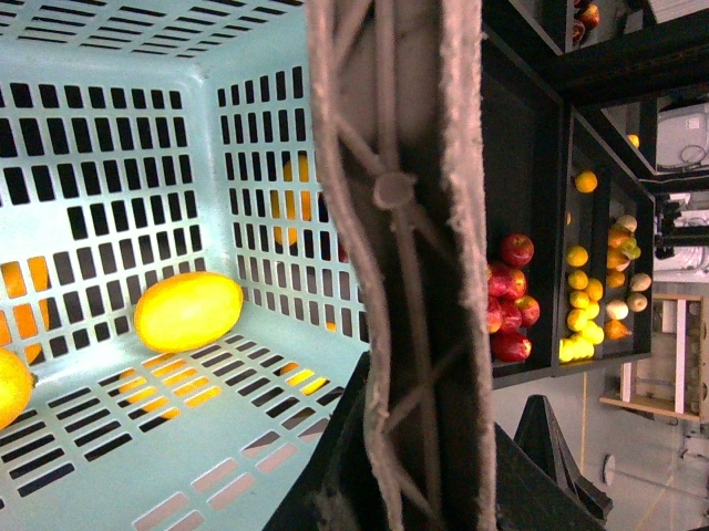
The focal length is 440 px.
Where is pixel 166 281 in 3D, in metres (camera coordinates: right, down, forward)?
(-0.072, 0.004, 0.168)

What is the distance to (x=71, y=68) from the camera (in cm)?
17.8

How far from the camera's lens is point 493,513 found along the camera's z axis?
5.2 centimetres

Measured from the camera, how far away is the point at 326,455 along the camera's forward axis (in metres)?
0.063

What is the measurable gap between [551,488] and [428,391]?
22 mm

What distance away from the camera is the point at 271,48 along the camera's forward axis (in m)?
0.179

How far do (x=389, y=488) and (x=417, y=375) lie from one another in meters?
0.014

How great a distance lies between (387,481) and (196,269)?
6.00 inches

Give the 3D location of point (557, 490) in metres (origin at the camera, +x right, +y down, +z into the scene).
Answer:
(0.026, 0.029, 0.057)

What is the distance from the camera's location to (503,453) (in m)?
0.063

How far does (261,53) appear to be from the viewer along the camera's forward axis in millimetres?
182

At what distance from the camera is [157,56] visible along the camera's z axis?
0.195m

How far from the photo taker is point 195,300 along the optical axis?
165 millimetres

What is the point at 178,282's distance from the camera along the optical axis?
0.167m

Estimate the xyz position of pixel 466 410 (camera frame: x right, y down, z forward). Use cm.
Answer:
(1.3, 1.6, 5.1)
